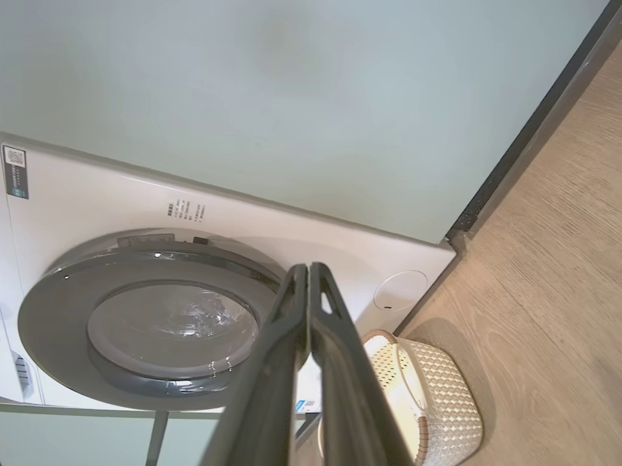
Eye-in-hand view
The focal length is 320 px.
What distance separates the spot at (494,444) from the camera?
about 18.2 inches
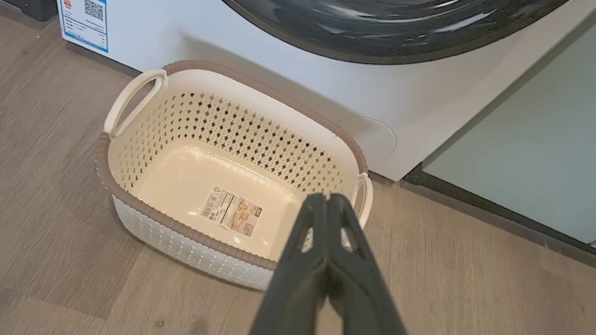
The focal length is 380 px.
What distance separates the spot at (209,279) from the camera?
about 19.5 inches
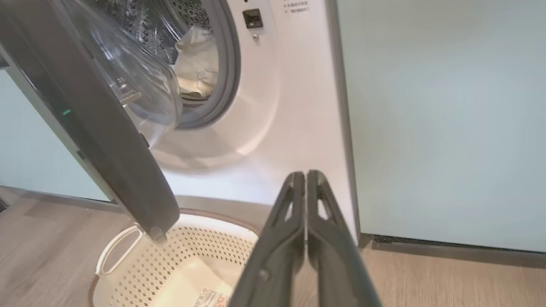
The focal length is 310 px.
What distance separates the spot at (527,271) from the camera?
about 19.4 inches
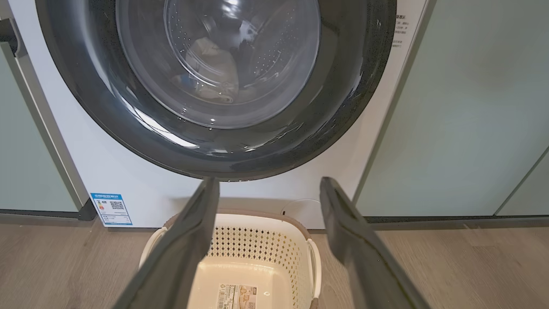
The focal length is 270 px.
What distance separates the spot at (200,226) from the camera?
about 3.1 inches
